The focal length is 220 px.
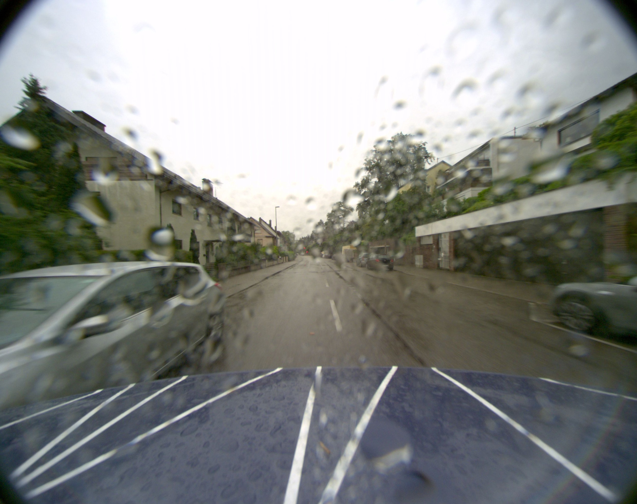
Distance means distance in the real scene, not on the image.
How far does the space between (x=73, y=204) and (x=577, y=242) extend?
19.0m

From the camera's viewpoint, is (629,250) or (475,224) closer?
(629,250)

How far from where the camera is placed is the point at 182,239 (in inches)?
670

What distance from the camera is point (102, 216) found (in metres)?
13.6

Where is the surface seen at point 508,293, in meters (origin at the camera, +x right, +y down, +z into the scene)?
(7.31, 1.49, 8.65)

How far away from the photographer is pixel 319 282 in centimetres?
1301

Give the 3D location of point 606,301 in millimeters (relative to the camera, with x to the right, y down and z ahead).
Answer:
(4776, 781, 3720)

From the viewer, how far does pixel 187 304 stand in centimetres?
323

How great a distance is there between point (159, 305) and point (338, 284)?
29.7ft

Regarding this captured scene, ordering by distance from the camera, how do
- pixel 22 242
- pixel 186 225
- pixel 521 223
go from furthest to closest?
pixel 186 225 > pixel 521 223 > pixel 22 242

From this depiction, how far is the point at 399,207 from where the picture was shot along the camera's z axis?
3909cm

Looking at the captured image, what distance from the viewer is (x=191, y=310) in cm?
320

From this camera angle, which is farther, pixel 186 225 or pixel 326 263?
pixel 326 263

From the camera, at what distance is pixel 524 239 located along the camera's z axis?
32.1ft

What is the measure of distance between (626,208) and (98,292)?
12022mm

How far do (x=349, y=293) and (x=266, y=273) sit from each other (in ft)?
39.4

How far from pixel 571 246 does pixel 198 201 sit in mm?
23138

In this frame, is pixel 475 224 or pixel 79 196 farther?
pixel 475 224

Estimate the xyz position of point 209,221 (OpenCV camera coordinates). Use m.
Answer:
(-10.92, -3.27, 22.21)

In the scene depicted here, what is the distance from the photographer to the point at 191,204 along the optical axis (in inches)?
726

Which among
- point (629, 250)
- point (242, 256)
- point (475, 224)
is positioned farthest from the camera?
point (242, 256)

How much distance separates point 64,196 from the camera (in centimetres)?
882

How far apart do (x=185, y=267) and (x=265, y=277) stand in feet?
19.7
